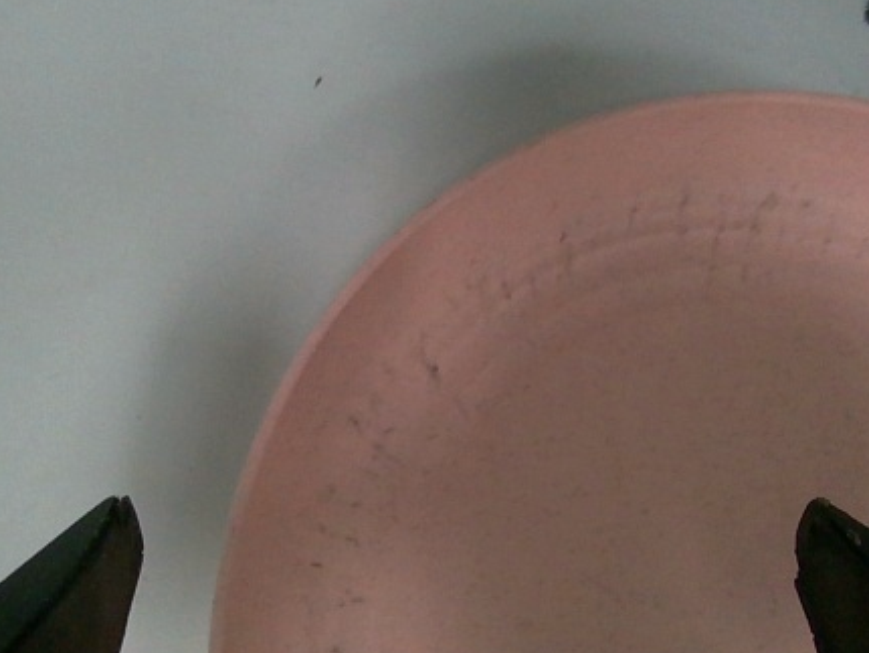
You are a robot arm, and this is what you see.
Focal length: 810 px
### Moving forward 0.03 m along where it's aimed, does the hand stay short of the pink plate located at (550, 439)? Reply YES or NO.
YES

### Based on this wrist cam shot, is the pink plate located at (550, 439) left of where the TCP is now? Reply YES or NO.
NO

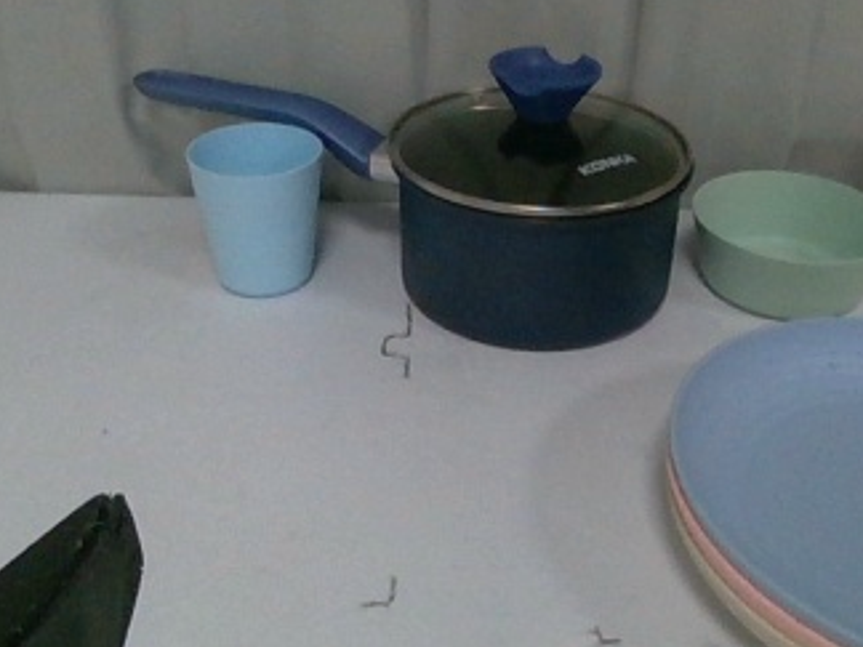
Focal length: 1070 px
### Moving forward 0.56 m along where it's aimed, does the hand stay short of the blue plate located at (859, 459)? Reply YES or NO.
NO

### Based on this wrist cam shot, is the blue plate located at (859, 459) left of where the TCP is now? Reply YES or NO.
NO

